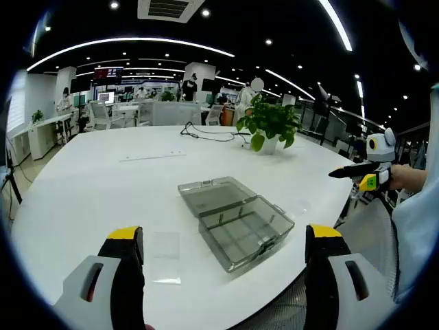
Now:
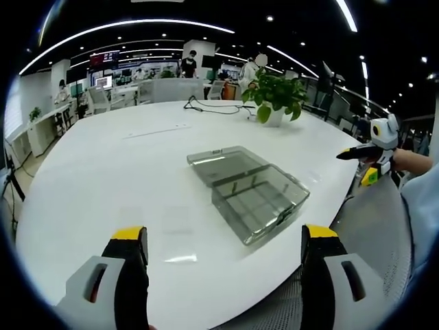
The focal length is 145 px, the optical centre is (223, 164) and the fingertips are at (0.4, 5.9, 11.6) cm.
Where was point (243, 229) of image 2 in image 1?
[225, 259]
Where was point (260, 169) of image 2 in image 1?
[248, 200]
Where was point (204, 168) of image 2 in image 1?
[193, 199]
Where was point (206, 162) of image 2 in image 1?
[196, 192]
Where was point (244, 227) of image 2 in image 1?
[226, 257]
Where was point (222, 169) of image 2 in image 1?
[211, 200]
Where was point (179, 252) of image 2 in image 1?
[166, 274]
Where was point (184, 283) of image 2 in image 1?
[168, 303]
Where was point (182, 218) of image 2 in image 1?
[170, 245]
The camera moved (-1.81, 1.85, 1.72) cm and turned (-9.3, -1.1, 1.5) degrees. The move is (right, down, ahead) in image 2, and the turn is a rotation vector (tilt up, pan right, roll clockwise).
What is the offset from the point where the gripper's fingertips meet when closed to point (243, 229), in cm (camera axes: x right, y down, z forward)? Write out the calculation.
Match in image 1: (225, 259)
Lens distortion: noticeable, but triangulation still works here
Corrected for the turn = (225, 259) rotated by (9.3, 1.1, -1.5) degrees = (229, 228)
Parallax in x = 229 − 243 = -14 px
Pixels from centre = 229 − 223 = 6 px
Depth = (focal length × move right − pixels from centre × move ahead) / parallax = (145 × (-1.81) − 6 × 1.72) / (-14) = (-262.45 − 10.32) / (-14) = -272.77 / (-14) = 19.5 cm
Right of the camera ≈ 3.0 cm
Down from the camera ≈ 9.6 cm
From the fingertips = (right, down, depth) − fingertips = (3.0, 9.6, 19.5) − (0.4, 5.9, 11.6) = (2.6, 3.7, 7.9) cm
Between the fingers? no
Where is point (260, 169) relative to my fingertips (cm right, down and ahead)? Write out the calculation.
Match in image 1: (248, 200)
Lens distortion: small
Corrected for the turn = (248, 200) rotated by (9.3, 1.1, -1.5) degrees = (251, 175)
Parallax in x = 251 − 260 = -9 px, too small to triangulate
Depth ≈ 30.4 cm
Right of the camera ≈ 8.1 cm
Down from the camera ≈ 1.1 cm
From the fingertips = (right, down, depth) − fingertips = (8.1, 1.1, 30.4) − (0.4, 5.9, 11.6) = (7.7, -4.8, 18.8) cm
Between the fingers? no
